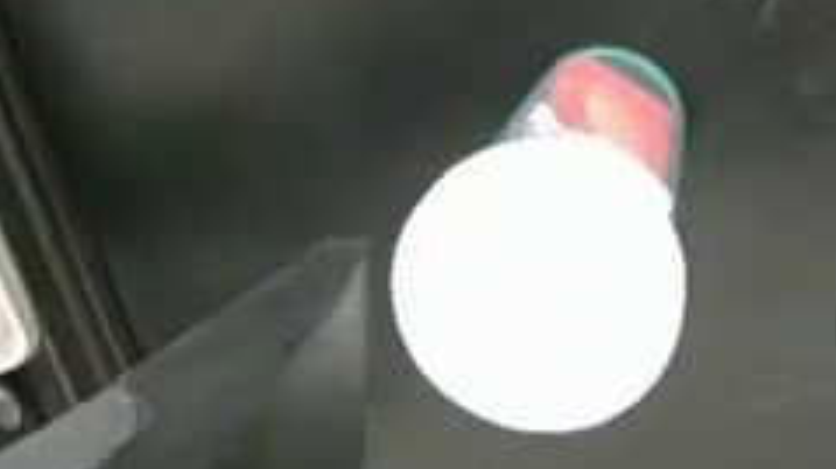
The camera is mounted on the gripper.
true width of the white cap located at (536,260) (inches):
1.1
